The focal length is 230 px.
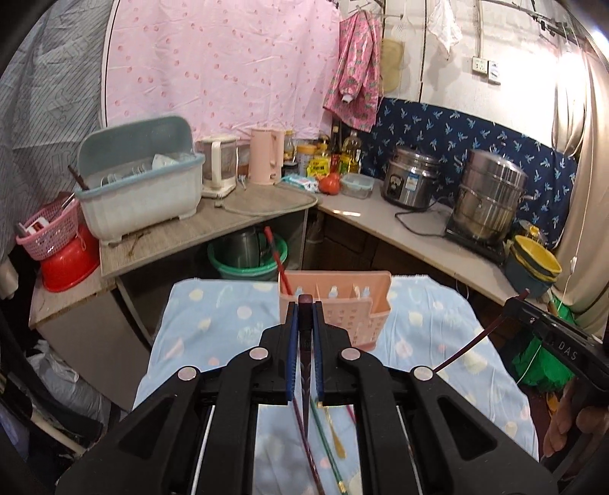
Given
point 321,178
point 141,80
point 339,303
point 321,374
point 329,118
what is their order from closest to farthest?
1. point 321,374
2. point 339,303
3. point 141,80
4. point 321,178
5. point 329,118

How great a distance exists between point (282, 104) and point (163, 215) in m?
0.795

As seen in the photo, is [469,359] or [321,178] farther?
[321,178]

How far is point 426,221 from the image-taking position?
0.917 meters

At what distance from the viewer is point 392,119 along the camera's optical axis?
1.105m

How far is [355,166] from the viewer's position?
1171 mm

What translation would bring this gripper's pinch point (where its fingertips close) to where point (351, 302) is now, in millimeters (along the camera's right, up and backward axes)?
(66, -44, -193)

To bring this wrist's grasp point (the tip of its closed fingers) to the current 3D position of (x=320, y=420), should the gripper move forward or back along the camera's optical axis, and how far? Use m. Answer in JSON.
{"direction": "forward", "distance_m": 0.160}

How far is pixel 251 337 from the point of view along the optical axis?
417mm

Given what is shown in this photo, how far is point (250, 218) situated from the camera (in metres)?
0.705

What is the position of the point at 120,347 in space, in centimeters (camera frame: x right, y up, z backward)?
(-60.8, -33.2, -54.1)

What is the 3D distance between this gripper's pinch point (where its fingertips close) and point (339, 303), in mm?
203

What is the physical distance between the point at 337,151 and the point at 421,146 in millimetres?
469

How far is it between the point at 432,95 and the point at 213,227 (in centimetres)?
130.3

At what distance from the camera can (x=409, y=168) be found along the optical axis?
89.5cm

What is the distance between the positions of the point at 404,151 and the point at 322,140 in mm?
506

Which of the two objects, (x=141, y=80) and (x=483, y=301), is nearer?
(x=141, y=80)

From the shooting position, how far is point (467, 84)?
792 millimetres

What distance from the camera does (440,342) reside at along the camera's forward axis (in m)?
0.409

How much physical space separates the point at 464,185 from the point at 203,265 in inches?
44.88

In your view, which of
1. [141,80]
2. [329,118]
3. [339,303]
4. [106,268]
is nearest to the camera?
[339,303]

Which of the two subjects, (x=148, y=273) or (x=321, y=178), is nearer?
(x=148, y=273)

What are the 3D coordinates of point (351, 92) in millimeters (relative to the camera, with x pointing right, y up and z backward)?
(237, 798, -1001)

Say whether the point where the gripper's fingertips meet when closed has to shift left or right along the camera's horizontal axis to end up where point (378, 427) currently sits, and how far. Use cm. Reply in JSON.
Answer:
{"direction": "right", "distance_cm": 1.9}

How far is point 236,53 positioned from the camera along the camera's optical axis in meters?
0.679

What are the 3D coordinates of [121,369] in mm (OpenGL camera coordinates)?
(-645, -428, -549)

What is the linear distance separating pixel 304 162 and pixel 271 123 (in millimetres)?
259
